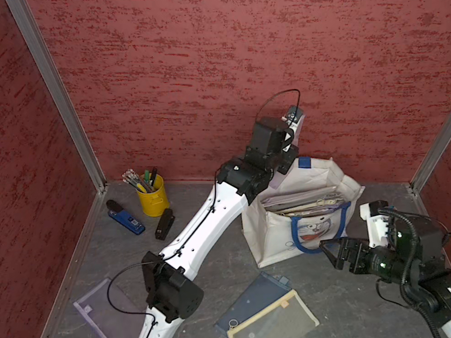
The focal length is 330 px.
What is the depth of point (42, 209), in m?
0.916
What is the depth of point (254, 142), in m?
0.630
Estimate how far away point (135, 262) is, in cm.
101.5
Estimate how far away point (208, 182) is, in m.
1.262
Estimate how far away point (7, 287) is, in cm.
78.1
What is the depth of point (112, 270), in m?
1.007
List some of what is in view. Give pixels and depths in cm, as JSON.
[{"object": "blue mesh pouch under stack", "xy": [265, 288], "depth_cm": 96.1}, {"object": "black stapler", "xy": [168, 217], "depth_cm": 110.2}, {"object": "blue stapler", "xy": [115, 211], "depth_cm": 109.1}, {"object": "yellow pen cup", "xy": [154, 203], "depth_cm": 107.5}, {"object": "pens in cup", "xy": [144, 183], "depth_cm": 104.8}]
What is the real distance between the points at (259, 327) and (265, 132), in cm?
53.1
